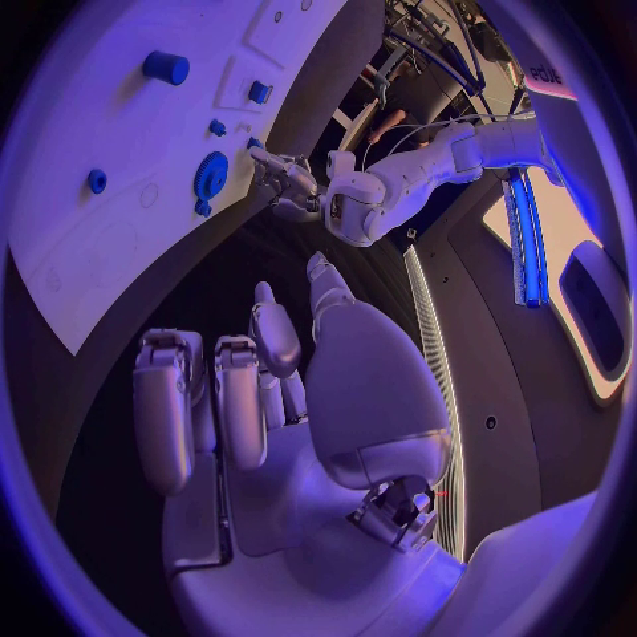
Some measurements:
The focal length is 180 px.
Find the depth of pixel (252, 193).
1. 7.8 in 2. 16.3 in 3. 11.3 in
2
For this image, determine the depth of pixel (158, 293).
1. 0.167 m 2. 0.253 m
2
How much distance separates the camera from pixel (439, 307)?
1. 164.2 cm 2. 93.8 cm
1
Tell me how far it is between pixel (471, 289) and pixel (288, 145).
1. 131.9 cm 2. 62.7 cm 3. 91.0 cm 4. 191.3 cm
4
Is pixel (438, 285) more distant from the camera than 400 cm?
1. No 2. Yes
1
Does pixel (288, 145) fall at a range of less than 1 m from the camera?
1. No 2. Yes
2
